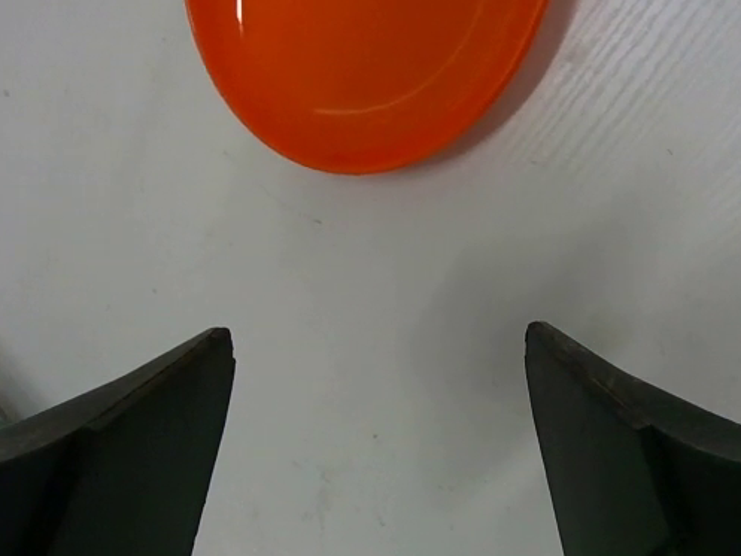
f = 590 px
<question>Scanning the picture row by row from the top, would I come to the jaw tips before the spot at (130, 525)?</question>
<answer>yes</answer>
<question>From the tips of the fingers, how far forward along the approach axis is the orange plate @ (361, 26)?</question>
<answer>around 11.7 cm</answer>
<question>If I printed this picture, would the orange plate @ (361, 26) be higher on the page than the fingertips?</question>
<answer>yes</answer>
